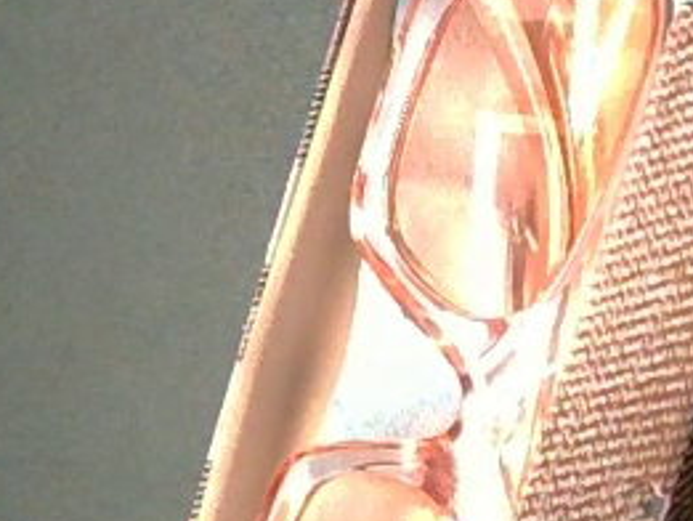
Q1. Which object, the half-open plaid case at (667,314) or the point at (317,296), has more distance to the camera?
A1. The point at (317,296).

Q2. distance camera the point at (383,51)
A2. 17.2 cm.

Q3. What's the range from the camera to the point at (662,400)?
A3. 9.5 cm.

